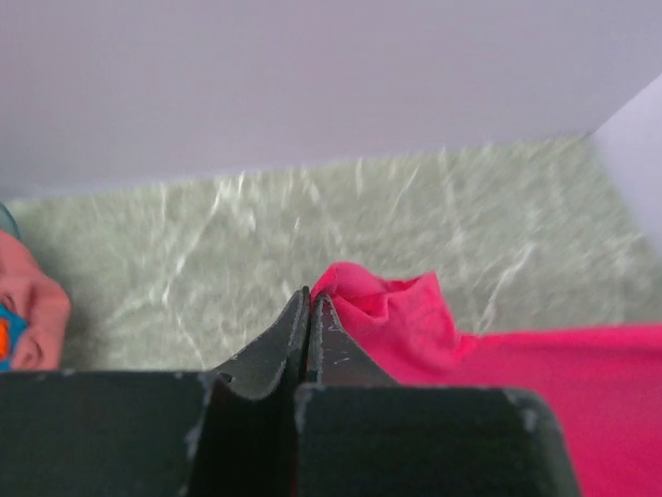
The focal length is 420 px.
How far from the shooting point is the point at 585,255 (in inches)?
26.66

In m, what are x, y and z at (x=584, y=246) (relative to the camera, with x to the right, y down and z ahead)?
(0.414, -0.003, 0.685)

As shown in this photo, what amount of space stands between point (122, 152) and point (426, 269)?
414 mm

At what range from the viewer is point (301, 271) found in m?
0.543

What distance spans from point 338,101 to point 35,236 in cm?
39.0

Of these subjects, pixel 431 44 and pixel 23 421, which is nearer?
pixel 23 421

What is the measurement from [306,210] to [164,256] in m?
0.193

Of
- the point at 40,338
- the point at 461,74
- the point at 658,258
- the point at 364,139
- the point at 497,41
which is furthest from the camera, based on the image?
the point at 658,258

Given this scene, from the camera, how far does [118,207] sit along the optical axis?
519 millimetres

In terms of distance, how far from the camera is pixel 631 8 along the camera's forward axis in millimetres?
531

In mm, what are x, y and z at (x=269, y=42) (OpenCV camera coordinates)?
(-61, -203, 416)

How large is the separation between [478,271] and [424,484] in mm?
619

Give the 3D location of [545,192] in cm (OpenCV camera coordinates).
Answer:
(36.5, -9.5, 71.4)

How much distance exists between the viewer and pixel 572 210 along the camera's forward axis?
28.06 inches

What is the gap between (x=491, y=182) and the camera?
69.4cm

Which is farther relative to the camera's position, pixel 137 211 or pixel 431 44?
pixel 137 211

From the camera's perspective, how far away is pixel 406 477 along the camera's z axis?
29 millimetres

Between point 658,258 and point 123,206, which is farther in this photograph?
point 658,258

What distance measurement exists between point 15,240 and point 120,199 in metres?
0.148

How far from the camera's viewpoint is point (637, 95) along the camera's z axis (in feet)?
2.418

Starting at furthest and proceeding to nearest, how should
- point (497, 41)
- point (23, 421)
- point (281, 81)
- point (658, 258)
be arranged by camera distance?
1. point (658, 258)
2. point (497, 41)
3. point (281, 81)
4. point (23, 421)

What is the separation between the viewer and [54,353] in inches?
13.95

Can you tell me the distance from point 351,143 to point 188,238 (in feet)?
0.862
